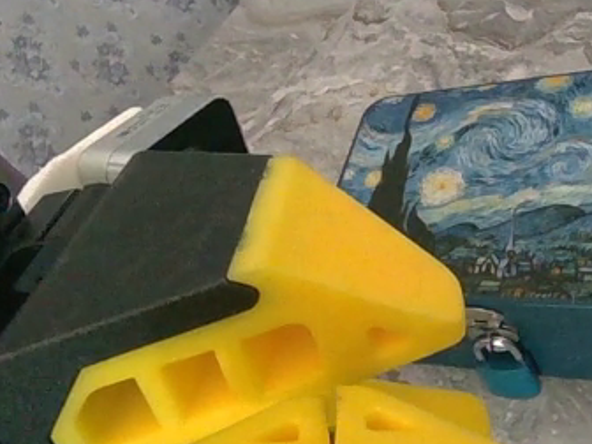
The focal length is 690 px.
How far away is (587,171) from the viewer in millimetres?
290

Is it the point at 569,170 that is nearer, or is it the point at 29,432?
the point at 29,432

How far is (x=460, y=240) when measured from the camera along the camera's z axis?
0.30 metres

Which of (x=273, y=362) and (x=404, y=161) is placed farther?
(x=404, y=161)

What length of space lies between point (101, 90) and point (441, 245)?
0.51m

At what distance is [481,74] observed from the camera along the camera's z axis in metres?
0.47

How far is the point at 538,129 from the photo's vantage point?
31.7 cm

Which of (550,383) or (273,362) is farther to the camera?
(550,383)

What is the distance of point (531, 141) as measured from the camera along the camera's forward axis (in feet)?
1.03

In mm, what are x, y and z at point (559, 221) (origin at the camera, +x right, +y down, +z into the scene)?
(110, 0, 283)

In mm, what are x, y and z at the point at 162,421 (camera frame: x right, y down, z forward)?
(-17, 25, 90)

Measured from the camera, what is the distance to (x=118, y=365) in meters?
0.09

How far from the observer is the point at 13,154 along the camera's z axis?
66.6 cm

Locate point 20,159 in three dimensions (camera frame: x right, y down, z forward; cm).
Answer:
(-26.6, -6.1, 67.2)

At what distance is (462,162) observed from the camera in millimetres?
328

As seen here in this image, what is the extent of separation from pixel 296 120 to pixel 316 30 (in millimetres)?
115

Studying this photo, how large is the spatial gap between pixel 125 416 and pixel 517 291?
0.697 ft

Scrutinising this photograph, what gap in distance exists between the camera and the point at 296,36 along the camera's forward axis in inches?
24.57

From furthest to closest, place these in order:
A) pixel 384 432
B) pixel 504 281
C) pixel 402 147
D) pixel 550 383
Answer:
pixel 402 147, pixel 550 383, pixel 504 281, pixel 384 432

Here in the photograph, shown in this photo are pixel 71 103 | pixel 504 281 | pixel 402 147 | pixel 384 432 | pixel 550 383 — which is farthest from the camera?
pixel 71 103

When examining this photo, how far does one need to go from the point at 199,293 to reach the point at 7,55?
2.077 ft

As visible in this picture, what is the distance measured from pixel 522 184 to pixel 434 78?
8.23 inches
